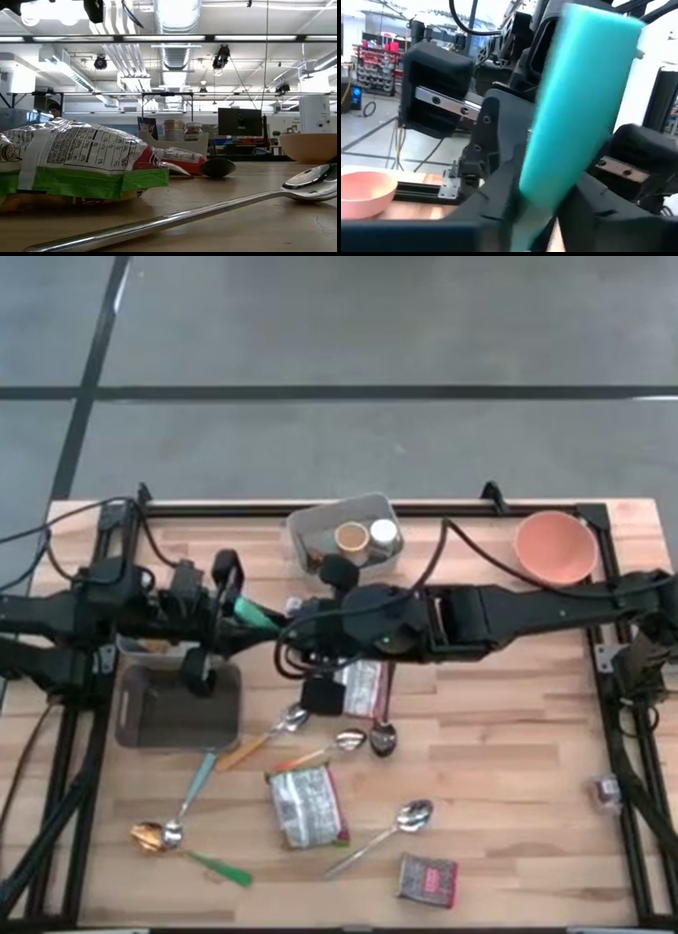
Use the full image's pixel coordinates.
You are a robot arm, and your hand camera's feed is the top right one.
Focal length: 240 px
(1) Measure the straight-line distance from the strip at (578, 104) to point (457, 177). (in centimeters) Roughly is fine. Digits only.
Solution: 76
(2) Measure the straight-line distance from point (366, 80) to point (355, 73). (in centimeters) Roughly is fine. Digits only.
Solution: 23
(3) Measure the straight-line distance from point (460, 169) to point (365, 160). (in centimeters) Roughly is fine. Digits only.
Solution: 250
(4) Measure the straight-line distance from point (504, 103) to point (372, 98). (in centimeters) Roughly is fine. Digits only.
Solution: 578
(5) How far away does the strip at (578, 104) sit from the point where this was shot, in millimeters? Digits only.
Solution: 62
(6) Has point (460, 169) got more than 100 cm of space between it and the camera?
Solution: nope
